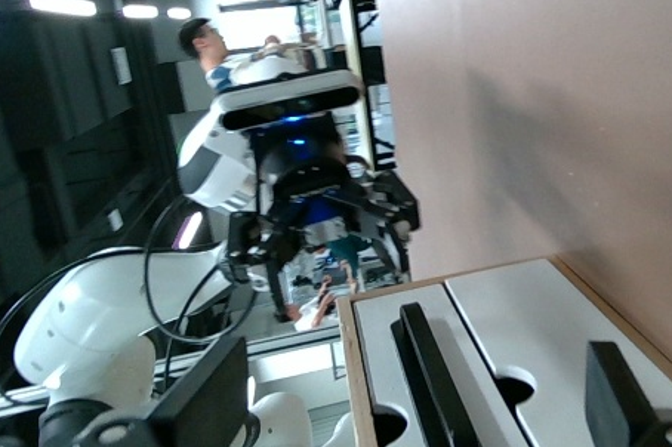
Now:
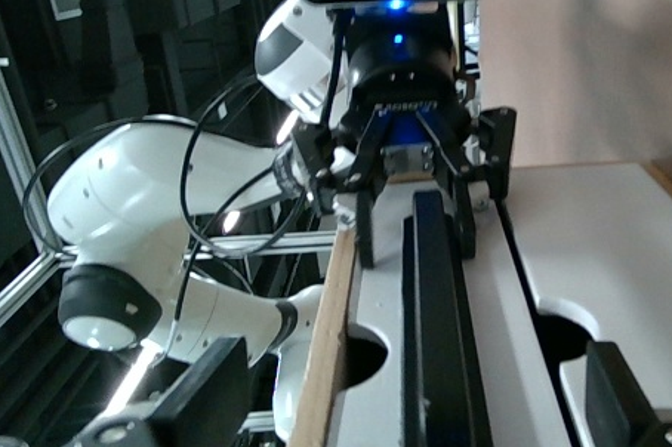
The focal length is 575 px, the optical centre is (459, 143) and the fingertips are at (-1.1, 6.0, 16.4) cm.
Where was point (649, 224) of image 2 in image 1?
[563, 308]
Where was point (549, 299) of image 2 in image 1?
[501, 367]
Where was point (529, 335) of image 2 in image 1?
[493, 391]
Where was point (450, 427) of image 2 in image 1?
[467, 442]
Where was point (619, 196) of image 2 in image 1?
[535, 286]
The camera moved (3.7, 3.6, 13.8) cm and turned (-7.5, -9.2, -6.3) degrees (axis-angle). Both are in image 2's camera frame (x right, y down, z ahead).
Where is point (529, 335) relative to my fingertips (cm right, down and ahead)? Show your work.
Same point in image 1: (493, 391)
Lens distortion: small
Without the rotation = (493, 391) rotated by (7.5, 9.2, 6.3) degrees = (561, 317)
Disparity in x = 561 - 529 = 32 px
Pixels from centre = 561 - 459 = 102 px
Depth = (focal length × move right - pixels from centre × move ahead) / disparity = (575 × 3.7 - 102 × 13.8) / 32 = (2127.5 - 1407.6) / 32 = 719.9 / 32 = 22.5 cm
Right of the camera = (x - centre x) × depth / focal length = (529 - 459) × 22.5 / 575 = 2.7 cm
Down from the camera = (y - centre y) × depth / focal length = (335 - 143) × 22.5 / 575 = 7.5 cm
From the fingertips = (right, down, depth) - fingertips = (2.7, 7.5, 22.5) - (-1.1, 6.0, 16.4) = (3.8, 1.5, 6.1) cm
Is that point where the fingertips would close? no
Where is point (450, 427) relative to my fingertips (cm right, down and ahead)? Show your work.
Same point in image 1: (467, 442)
Lens distortion: small
Without the rotation = (467, 442) rotated by (7.5, 9.2, 6.3) degrees = (530, 359)
Disparity in x = 530 - 450 = 80 px
Pixels from centre = 530 - 459 = 71 px
Depth = (focal length × move right - pixels from centre × move ahead) / disparity = (575 × 3.7 - 71 × 13.8) / 80 = (2127.5 - 979.8) / 80 = 1147.7 / 80 = 14.3 cm
Right of the camera = (x - centre x) × depth / focal length = (450 - 459) × 14.3 / 575 = -0.2 cm
Down from the camera = (y - centre y) × depth / focal length = (427 - 143) × 14.3 / 575 = 7.1 cm
From the fingertips = (right, down, depth) - fingertips = (-0.2, 7.1, 14.3) - (-1.1, 6.0, 16.4) = (0.9, 1.1, -2.1) cm
Is that point where the fingertips would close? yes
